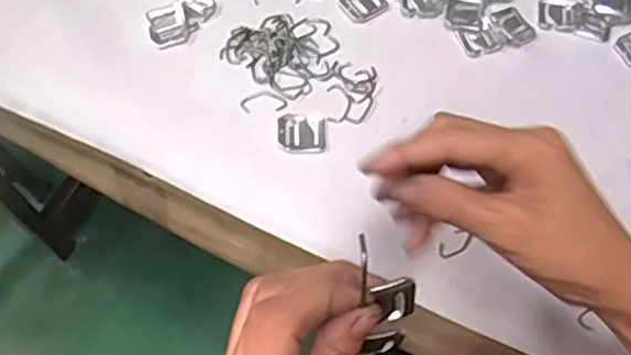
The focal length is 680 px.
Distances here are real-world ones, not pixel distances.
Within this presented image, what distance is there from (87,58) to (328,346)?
0.361 metres

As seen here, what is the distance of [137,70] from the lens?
520 mm

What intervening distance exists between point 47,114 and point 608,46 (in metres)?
0.431

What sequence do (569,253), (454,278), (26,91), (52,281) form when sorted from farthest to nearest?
(52,281) > (26,91) > (454,278) > (569,253)

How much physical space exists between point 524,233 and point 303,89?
263 mm

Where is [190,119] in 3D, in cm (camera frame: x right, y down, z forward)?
(-9.1, -4.3, 50.2)

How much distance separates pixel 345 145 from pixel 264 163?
0.060 meters

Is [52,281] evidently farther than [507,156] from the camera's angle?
Yes

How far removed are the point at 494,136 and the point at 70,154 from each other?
362 mm

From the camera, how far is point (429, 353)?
0.490 m

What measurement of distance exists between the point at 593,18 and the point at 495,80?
10.3cm

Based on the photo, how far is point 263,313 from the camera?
22.6cm

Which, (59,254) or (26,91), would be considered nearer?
(26,91)

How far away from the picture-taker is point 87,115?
0.499 meters

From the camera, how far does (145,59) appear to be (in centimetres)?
52.5

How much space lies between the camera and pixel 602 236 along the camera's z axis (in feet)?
0.935

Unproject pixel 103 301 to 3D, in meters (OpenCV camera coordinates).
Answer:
(-0.378, 0.222, 1.246)

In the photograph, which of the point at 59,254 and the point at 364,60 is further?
the point at 59,254

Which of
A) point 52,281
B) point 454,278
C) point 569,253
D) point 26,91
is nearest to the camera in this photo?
point 569,253

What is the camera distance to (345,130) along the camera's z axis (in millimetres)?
498

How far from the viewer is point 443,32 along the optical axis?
53.4cm

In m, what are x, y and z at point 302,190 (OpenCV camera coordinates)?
(-0.009, 0.009, 0.471)

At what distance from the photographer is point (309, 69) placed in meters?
0.520
